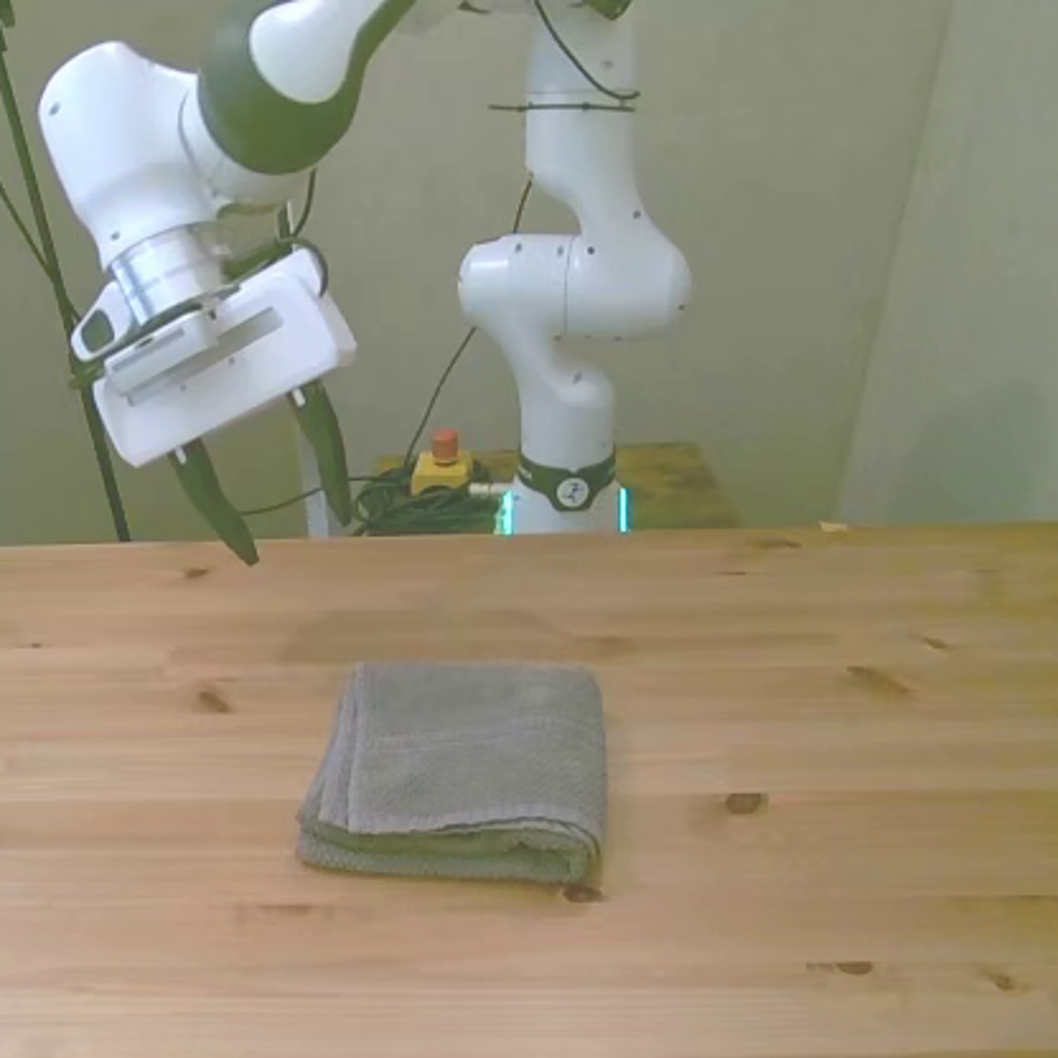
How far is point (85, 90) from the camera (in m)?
0.640
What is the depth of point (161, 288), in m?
0.662
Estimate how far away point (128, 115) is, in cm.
64.7
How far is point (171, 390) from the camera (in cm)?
71.2
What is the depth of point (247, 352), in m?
0.682
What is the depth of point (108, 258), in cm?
67.2
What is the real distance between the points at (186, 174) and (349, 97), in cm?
12.3
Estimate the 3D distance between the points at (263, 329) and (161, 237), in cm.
8.6
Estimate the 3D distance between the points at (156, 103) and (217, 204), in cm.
7.2
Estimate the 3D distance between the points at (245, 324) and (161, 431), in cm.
10.5
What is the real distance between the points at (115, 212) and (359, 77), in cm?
18.1
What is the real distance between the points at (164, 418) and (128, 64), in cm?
22.8
